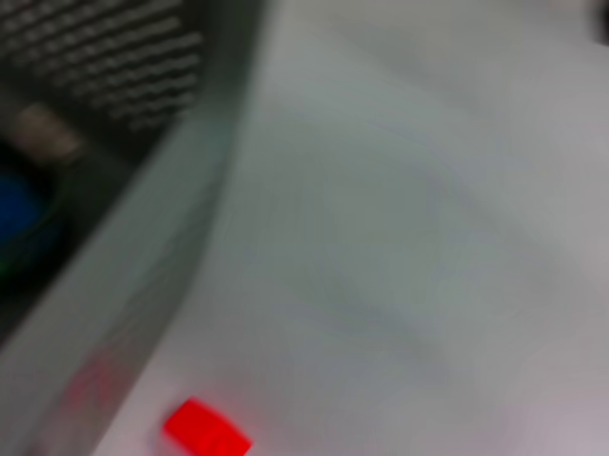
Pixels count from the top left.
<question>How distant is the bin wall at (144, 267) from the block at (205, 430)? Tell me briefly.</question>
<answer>Around 14.5 cm.</answer>
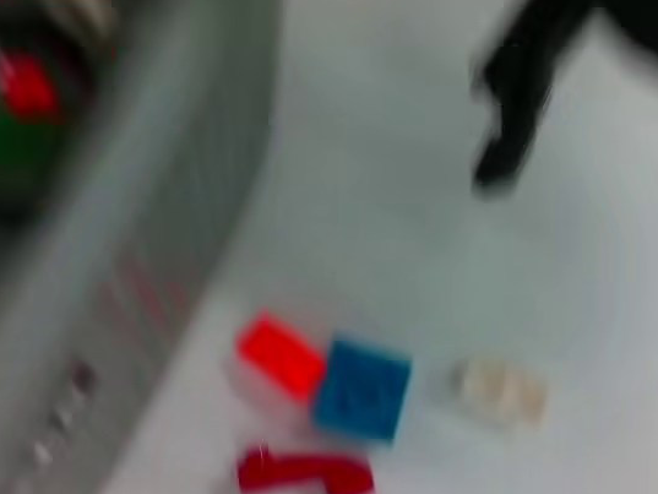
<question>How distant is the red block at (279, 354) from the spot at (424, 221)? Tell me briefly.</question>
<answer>Around 8.3 cm.</answer>
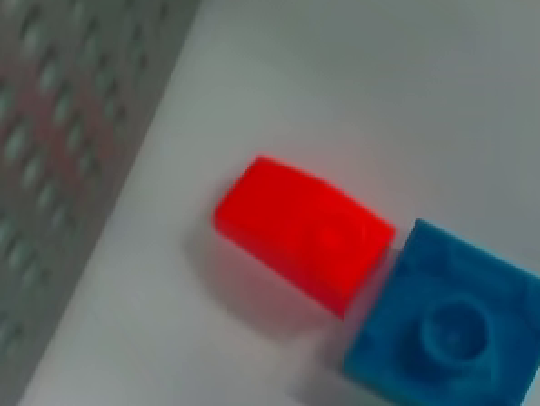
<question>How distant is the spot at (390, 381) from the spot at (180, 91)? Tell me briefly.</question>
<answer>Around 7.5 cm.</answer>
